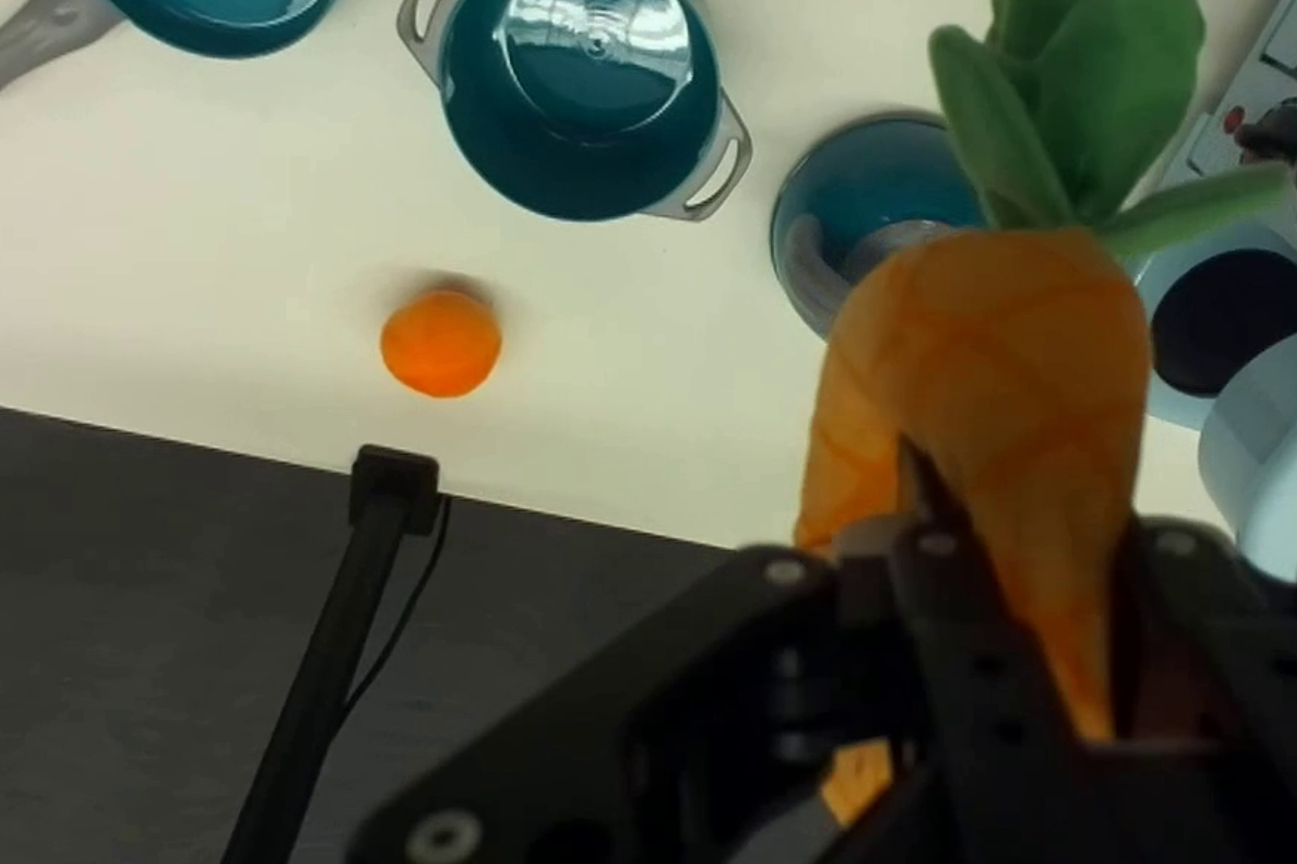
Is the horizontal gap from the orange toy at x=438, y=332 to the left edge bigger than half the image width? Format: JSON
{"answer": "no"}

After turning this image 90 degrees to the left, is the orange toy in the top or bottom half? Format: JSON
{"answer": "bottom"}

